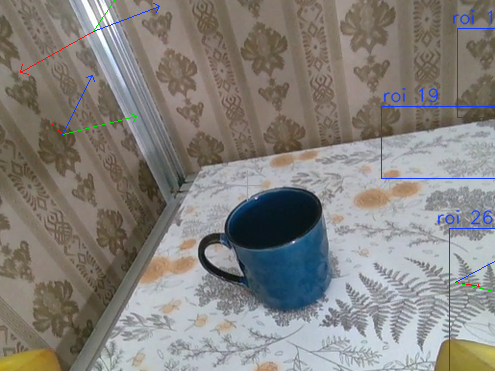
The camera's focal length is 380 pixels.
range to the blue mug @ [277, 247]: 29.9 cm
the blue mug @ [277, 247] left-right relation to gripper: right
